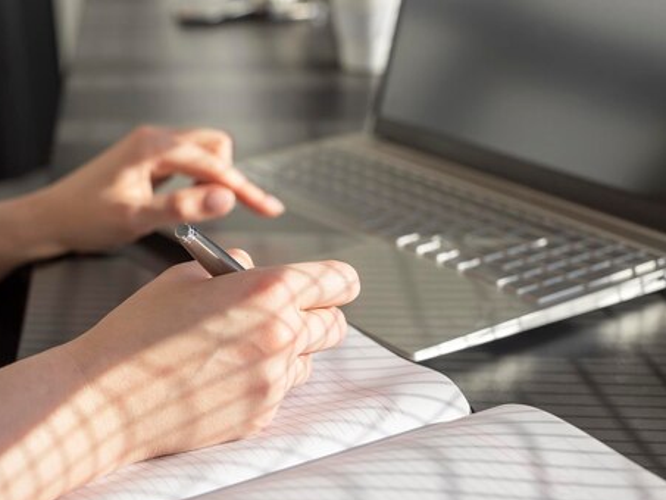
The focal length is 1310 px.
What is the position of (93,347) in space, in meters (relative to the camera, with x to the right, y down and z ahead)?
(-0.12, 0.05, 0.68)

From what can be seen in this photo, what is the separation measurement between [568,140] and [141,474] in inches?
20.5

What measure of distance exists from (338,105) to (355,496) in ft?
3.11

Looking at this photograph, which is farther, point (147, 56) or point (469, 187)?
point (147, 56)

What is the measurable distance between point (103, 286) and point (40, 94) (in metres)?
2.34

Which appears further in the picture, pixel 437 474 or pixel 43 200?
pixel 43 200

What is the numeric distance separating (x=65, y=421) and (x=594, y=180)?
506 mm

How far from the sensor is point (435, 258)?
0.93m

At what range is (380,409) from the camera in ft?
2.23

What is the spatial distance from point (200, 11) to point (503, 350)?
124cm

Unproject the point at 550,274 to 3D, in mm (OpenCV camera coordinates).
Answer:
(147, 16, 884)

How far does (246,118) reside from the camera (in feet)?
4.64

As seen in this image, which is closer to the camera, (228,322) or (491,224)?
(228,322)

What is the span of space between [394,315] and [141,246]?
28 centimetres

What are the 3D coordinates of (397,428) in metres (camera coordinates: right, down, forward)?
(0.03, 0.09, 0.67)

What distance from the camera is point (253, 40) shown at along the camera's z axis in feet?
5.92

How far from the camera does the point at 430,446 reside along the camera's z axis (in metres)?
0.60

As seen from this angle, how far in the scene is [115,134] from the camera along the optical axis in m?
1.37

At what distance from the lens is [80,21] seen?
1.94 m

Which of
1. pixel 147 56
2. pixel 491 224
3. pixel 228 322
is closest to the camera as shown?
pixel 228 322

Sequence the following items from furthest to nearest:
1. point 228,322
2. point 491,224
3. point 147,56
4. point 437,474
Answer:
point 147,56
point 491,224
point 228,322
point 437,474

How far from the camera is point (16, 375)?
662mm

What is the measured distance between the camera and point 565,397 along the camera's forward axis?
75 centimetres
